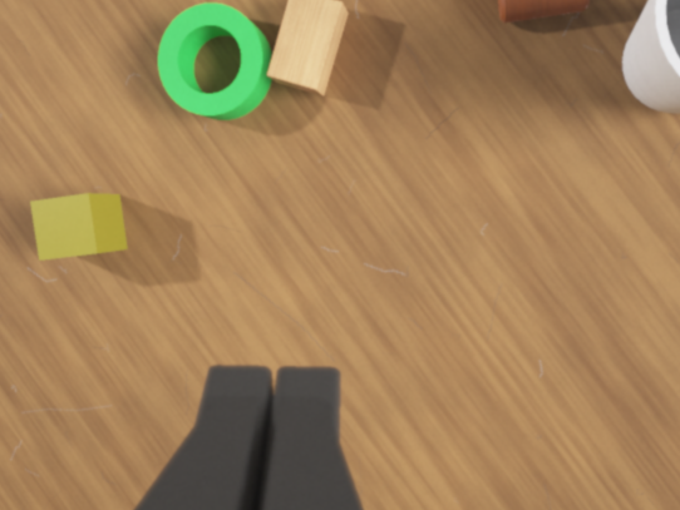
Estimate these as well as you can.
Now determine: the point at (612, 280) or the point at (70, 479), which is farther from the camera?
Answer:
point at (70, 479)
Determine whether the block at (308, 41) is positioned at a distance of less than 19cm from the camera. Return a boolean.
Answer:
False
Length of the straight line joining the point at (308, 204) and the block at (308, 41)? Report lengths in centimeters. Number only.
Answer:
7.7
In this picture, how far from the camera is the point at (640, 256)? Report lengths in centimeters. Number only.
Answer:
29.0
